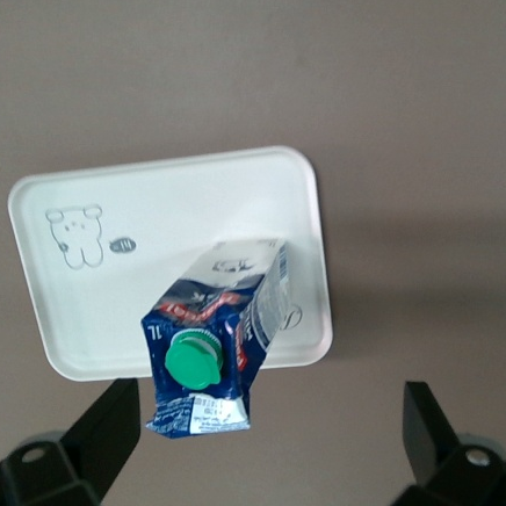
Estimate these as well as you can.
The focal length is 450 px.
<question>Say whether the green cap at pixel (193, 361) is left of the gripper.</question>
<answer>yes</answer>
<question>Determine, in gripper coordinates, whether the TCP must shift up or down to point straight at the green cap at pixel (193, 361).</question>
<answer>down</answer>
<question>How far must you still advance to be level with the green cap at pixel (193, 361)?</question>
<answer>~9.0 cm</answer>
